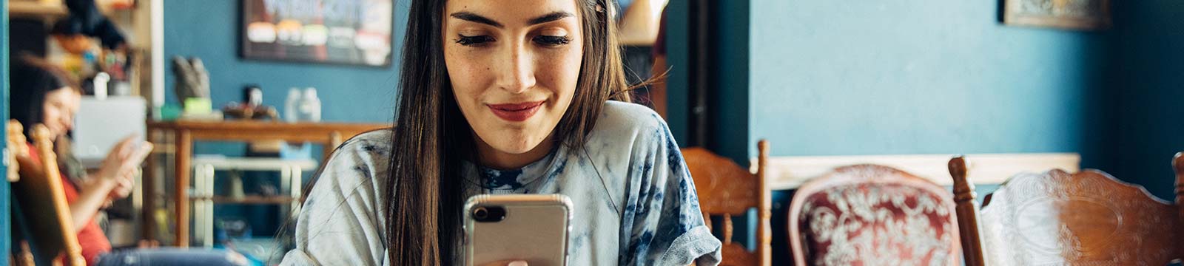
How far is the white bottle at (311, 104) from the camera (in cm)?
427.7
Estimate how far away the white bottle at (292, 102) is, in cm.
435.9
